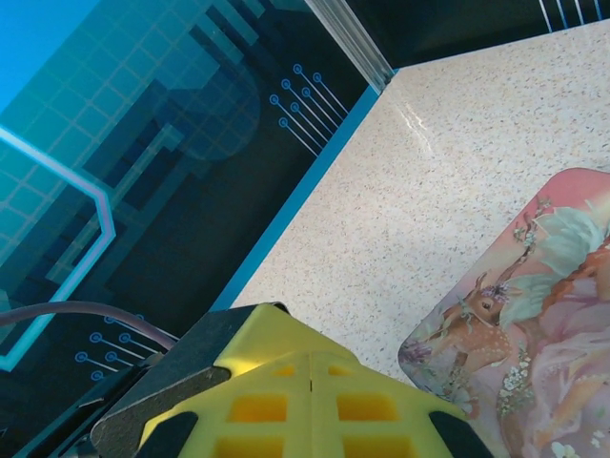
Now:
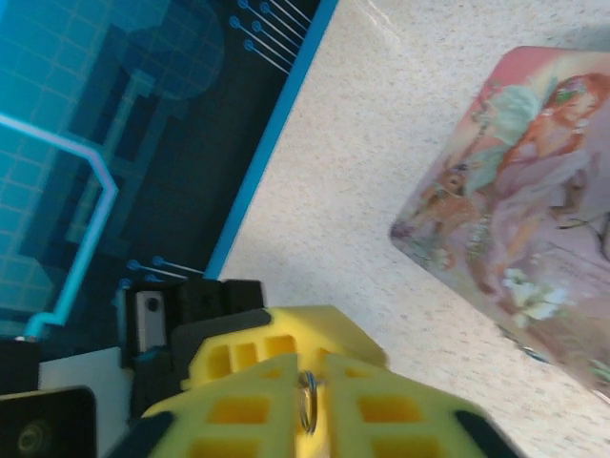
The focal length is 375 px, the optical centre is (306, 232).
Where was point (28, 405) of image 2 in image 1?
moved
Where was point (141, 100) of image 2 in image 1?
[165, 153]
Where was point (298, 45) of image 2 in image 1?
[332, 131]
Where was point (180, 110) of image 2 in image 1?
[201, 170]
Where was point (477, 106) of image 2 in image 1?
[520, 223]
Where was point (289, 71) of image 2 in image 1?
[318, 153]
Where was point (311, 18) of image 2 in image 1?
[348, 110]
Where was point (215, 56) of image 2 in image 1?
[248, 126]
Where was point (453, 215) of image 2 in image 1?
[482, 348]
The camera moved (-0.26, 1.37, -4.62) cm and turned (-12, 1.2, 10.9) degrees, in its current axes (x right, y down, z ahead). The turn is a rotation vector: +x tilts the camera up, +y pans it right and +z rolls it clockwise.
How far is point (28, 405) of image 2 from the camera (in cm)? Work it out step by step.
In image 1: it moved, so can't triangulate
Estimated depth ≈ 11.1 cm
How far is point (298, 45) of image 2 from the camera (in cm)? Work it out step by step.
In image 1: (332, 131)
Lens distortion: small
With the camera's turn undone = (332, 131) rotated by (12, -1.2, -10.9) degrees = (297, 38)
Shift in y = 38 - 45 = -7 px, too small to triangulate
Estimated depth ≈ 73.4 cm
